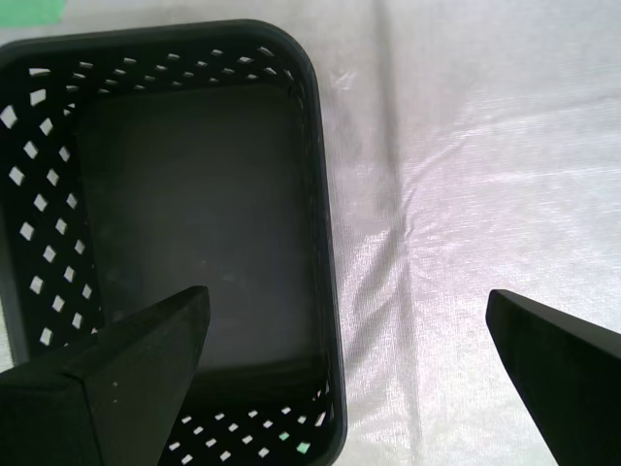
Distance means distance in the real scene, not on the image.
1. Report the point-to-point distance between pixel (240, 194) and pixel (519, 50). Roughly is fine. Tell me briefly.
Somewhere around 17 cm.
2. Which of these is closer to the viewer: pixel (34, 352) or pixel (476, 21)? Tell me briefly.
Closer: pixel (34, 352)
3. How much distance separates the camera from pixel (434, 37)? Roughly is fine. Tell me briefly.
Looks like 20 cm.
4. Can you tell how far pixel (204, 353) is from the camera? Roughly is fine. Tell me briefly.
Depth: 21 cm.
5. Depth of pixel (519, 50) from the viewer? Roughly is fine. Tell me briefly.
Roughly 20 cm from the viewpoint.
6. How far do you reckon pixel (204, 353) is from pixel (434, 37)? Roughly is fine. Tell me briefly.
That's roughly 21 cm.
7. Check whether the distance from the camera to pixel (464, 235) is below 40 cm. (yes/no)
Yes.
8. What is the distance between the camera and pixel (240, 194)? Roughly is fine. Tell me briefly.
Around 20 cm.
